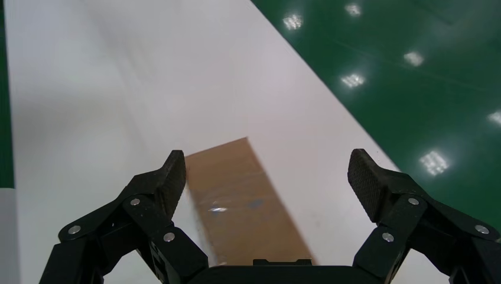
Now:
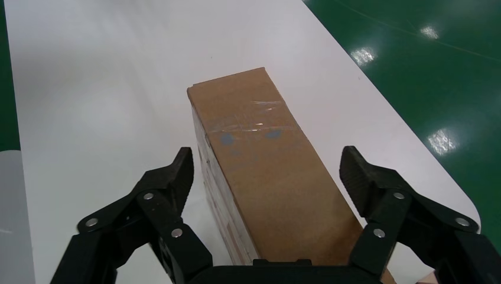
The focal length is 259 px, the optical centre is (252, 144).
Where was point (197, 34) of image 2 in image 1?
[193, 77]
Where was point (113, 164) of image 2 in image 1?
hidden
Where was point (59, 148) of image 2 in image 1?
[55, 188]
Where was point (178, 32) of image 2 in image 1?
[175, 75]
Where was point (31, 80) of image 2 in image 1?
[32, 120]
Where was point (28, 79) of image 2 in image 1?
[29, 119]
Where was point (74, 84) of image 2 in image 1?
[73, 124]
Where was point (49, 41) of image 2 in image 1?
[52, 82]
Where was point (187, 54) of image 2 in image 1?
[183, 96]
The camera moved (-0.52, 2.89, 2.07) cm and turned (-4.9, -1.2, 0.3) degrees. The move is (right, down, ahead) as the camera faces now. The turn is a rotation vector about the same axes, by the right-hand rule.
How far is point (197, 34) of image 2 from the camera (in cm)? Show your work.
Match in image 1: (193, 77)
Lens distortion: small
Without the rotation = (193, 77) rotated by (4.9, 1.2, -0.3) degrees = (197, 53)
Parallax in y = 53 − 34 = 19 px
Pixels from centre = 53 − 144 = -91 px
Depth = (focal length × move down − pixels from centre × move ahead) ÷ parallax = (259 × 2.89 − (-91) × 2.07) ÷ 19 = (748.51 − (-188.37)) ÷ 19 = 936.88 ÷ 19 = 49.3 cm
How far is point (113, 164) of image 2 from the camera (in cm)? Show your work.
Match in image 1: hidden, so can't triangulate
Estimated depth ≈ 37.2 cm
